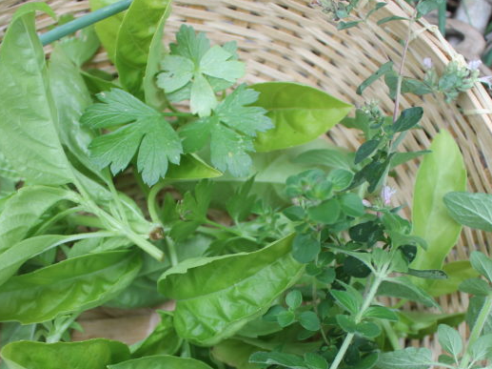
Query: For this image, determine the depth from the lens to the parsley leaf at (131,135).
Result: 0.389 metres
